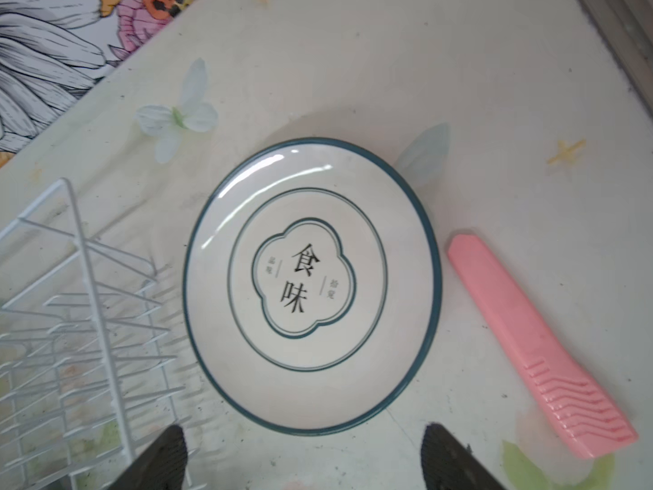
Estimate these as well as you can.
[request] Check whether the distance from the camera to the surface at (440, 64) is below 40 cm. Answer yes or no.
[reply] Yes.
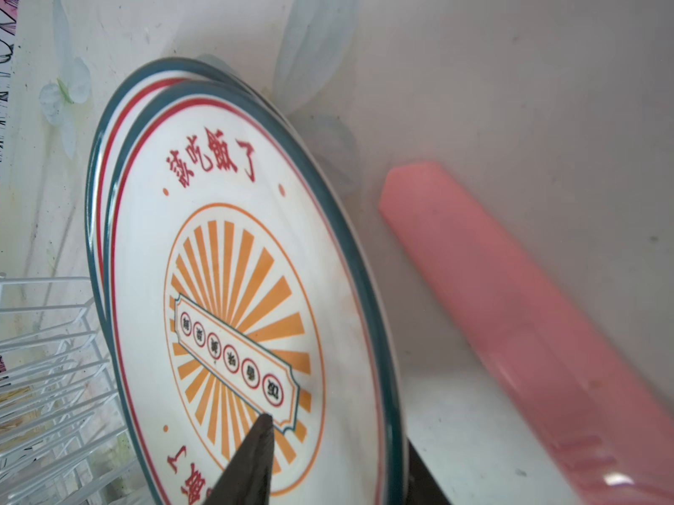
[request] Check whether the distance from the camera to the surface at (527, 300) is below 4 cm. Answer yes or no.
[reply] No.
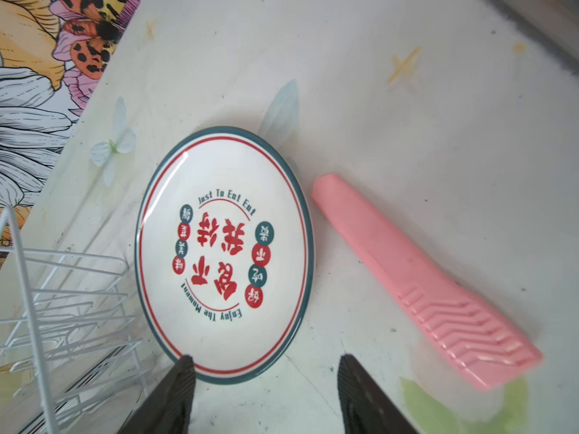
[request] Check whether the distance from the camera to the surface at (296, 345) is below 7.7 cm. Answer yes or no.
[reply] No.
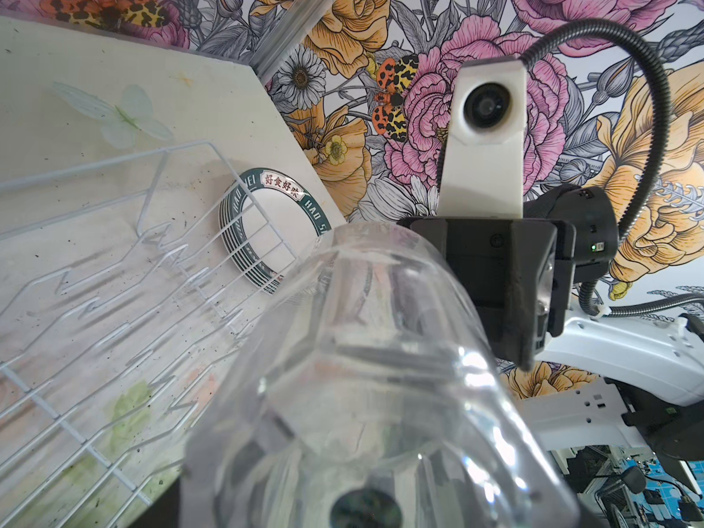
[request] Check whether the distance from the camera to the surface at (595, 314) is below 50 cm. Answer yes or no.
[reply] Yes.
